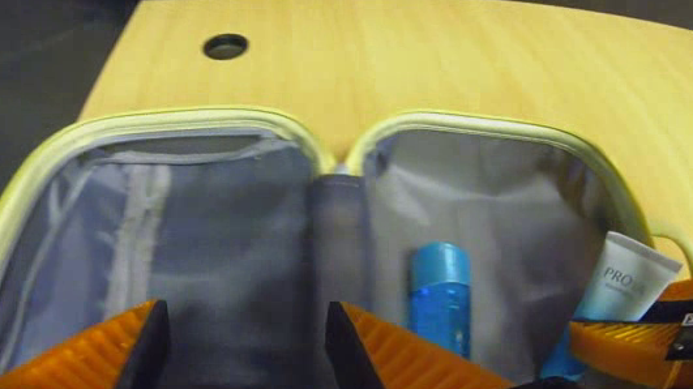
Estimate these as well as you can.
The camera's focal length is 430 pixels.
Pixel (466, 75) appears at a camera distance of 49 cm.
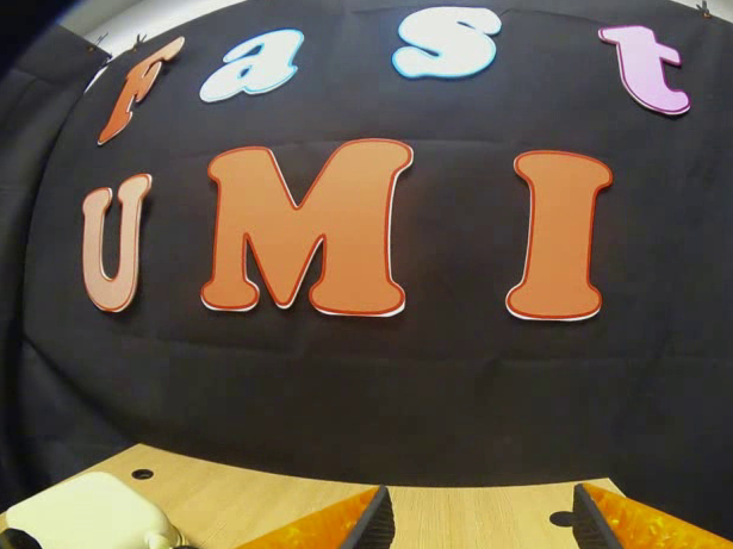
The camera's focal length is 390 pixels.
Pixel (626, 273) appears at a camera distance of 51 cm.
